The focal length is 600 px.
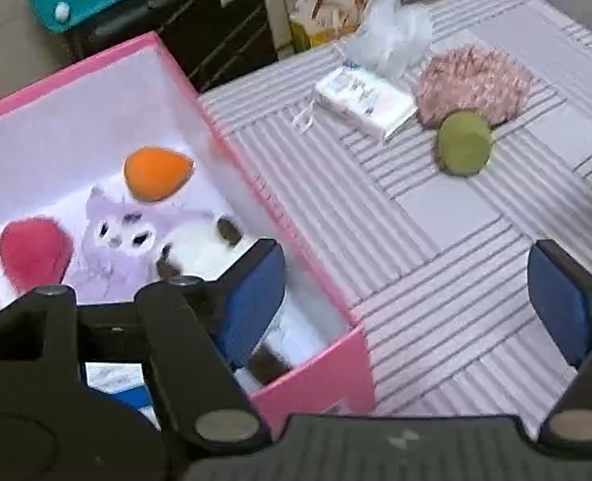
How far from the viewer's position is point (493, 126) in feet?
1.514

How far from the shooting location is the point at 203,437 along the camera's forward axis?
0.220ft

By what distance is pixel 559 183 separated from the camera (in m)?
0.415

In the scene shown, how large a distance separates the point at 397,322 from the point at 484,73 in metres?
0.206

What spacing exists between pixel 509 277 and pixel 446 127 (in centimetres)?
12.2

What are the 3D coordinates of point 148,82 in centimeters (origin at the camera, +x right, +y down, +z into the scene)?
(-11.6, -11.6, 44.5)

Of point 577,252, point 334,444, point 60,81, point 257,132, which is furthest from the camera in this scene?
point 257,132

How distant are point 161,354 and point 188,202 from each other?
0.376 meters

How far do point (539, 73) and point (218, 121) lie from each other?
288 millimetres

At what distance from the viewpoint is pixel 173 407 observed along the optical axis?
0.075m

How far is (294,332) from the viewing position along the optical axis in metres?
0.377

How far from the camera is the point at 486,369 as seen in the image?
34.6cm

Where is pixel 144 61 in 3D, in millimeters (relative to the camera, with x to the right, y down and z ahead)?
(-116, -129, 430)

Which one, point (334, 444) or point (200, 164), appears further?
point (200, 164)

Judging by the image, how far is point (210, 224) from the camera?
13.82 inches

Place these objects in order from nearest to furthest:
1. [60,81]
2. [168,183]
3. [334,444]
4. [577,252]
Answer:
[334,444] → [577,252] → [60,81] → [168,183]

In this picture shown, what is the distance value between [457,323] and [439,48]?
0.286m

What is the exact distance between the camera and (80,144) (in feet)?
1.487

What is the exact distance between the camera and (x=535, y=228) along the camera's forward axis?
0.397 metres

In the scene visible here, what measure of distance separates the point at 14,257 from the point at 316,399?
0.257m

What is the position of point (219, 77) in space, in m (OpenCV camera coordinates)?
(-0.145, -0.294, 1.074)

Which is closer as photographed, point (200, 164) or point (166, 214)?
point (166, 214)
